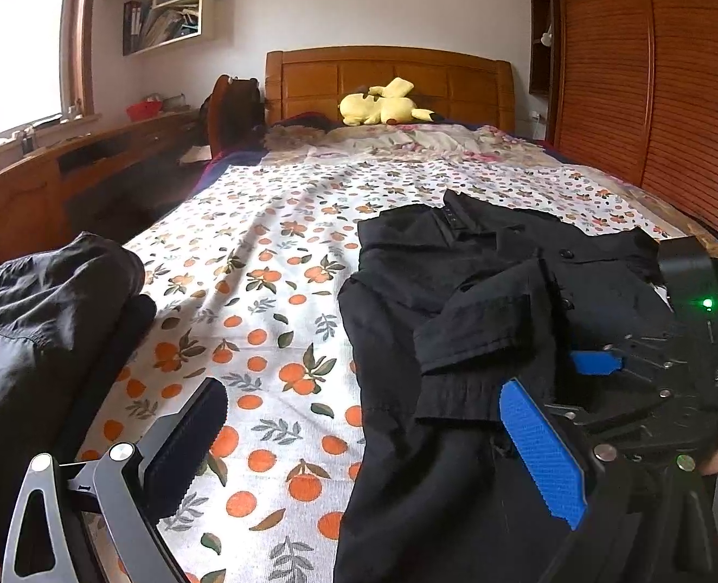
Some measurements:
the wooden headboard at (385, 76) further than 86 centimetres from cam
Yes
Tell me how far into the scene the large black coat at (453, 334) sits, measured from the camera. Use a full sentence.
The scene depth at the large black coat at (453, 334) is 23.4 centimetres.
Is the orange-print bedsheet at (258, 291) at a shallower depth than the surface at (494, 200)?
Yes
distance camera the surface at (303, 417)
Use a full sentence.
The range from the camera to the surface at (303, 417) is 24.9 centimetres.
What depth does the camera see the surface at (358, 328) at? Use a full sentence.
The distance from the camera to the surface at (358, 328) is 32.0 centimetres.
